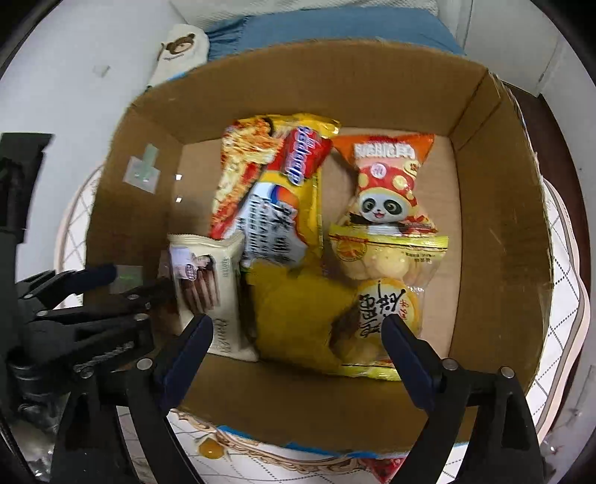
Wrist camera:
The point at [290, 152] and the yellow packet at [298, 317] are 0.132 meters apart.
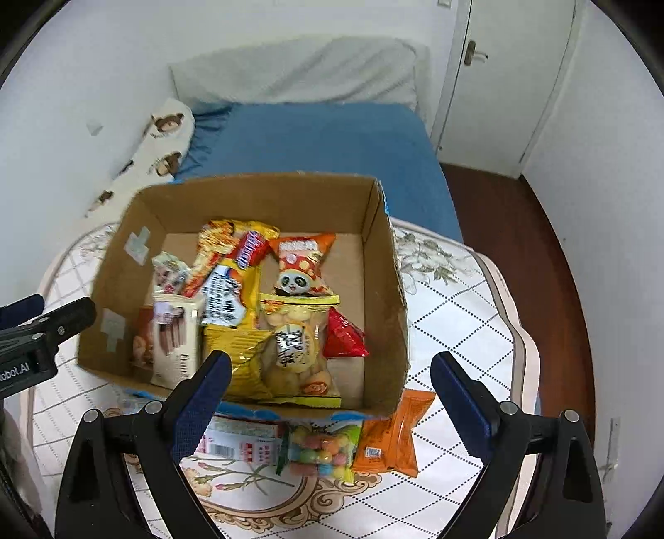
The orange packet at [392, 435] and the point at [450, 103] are 1.874 meters apart.
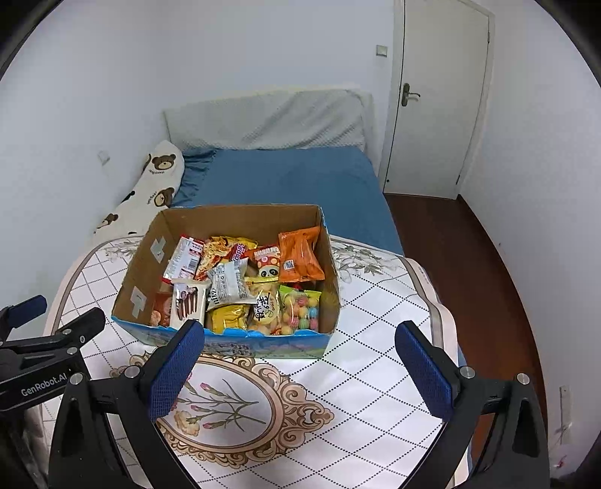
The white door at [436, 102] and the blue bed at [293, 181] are 1.384 meters apart.
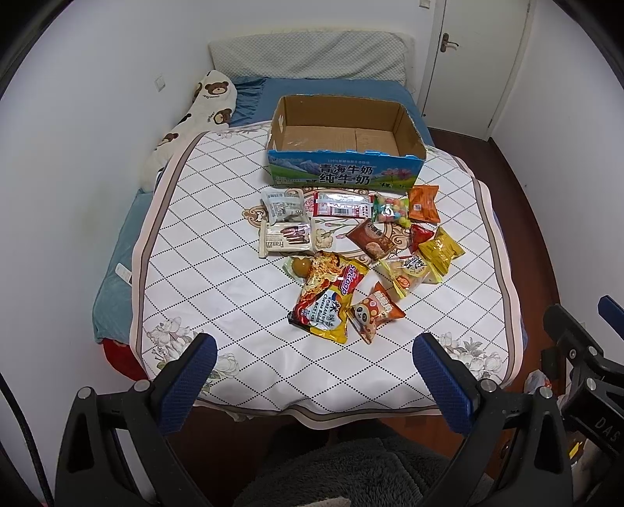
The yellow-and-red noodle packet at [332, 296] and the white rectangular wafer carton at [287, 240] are 0.125 meters apart.
